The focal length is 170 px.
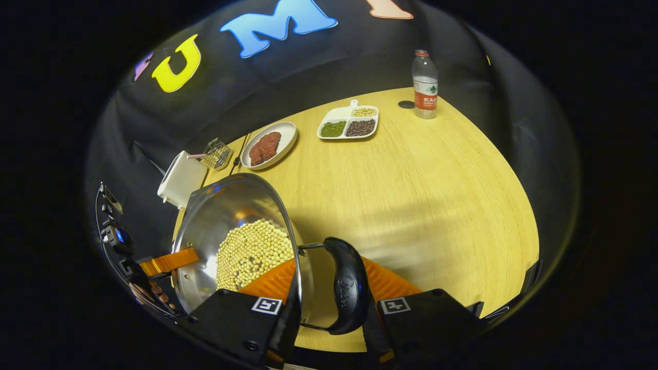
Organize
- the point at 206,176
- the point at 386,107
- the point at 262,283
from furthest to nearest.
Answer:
the point at 206,176 → the point at 386,107 → the point at 262,283

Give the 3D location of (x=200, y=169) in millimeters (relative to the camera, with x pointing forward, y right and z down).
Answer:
(551, -563, -98)

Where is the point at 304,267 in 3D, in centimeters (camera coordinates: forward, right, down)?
(10.2, -1.8, 6.1)

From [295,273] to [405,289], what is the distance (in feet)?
0.24

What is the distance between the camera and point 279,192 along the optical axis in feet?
1.23

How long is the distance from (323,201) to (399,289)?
9.94 inches

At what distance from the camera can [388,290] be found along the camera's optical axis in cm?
7.8

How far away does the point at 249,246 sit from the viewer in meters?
0.20

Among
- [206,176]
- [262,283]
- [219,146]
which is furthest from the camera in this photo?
[206,176]

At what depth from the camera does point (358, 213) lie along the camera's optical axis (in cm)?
28.0

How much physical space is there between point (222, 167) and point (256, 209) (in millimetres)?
478

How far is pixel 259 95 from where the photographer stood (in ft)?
1.65

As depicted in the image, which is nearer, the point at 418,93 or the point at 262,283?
the point at 262,283

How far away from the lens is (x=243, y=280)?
169 millimetres

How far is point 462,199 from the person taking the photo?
22.0 centimetres

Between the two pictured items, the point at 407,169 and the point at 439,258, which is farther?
the point at 407,169

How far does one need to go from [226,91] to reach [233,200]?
0.58 meters

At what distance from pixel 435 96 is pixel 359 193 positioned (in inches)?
13.32

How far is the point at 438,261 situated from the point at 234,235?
314 millimetres

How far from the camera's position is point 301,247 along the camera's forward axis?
11.0cm

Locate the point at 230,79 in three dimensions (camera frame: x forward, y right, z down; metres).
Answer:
(0.405, -0.381, -0.476)

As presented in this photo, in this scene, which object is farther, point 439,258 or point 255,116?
point 255,116

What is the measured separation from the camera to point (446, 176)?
254mm
